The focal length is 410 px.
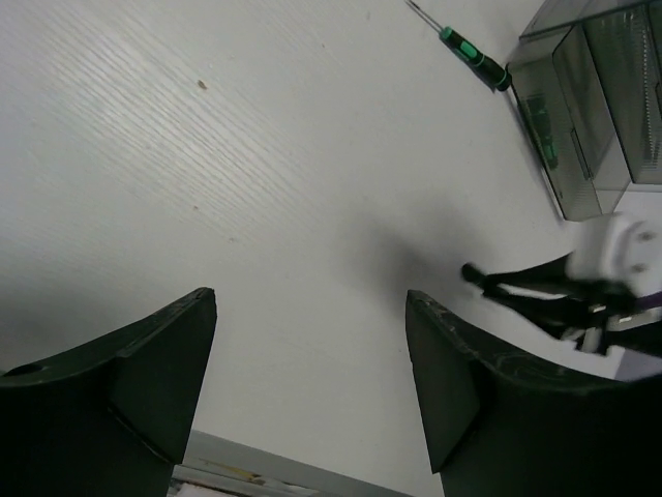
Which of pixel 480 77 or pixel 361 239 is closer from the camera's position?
pixel 361 239

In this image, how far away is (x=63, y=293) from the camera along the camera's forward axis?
239 millimetres

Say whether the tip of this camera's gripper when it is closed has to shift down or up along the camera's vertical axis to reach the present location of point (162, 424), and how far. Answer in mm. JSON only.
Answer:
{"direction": "down", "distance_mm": 27}

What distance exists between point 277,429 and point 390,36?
34.3cm

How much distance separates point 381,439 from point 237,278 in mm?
241

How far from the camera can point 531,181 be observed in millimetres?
489

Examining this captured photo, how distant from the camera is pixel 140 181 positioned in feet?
0.83

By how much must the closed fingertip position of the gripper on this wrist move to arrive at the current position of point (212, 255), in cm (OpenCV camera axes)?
(-7.2, -1.5, 13.6)

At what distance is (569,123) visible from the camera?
418 mm

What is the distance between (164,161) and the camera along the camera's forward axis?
0.26 metres

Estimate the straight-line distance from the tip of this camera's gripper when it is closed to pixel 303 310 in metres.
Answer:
0.19

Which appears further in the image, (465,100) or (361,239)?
(465,100)

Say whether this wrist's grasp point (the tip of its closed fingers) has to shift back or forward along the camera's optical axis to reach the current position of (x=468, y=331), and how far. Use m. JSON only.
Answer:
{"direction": "back", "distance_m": 0.050}

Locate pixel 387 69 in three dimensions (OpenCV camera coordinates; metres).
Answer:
(0.055, -0.155, 0.343)

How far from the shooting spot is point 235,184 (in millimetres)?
286

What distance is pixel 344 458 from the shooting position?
389mm

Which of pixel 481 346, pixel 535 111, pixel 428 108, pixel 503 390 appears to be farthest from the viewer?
pixel 535 111

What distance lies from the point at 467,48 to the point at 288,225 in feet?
0.79

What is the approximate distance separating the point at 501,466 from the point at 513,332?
50.4cm

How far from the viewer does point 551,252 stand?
0.54 metres

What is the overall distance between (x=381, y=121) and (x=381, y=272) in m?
0.13

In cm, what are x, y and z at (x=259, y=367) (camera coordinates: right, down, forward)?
(-5.1, 9.0, 32.0)

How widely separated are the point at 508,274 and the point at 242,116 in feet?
0.89

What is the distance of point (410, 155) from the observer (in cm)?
37.3

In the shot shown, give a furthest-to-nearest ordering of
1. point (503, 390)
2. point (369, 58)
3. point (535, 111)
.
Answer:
1. point (535, 111)
2. point (369, 58)
3. point (503, 390)

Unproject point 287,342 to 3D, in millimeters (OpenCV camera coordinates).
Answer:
(-29, 73, 331)
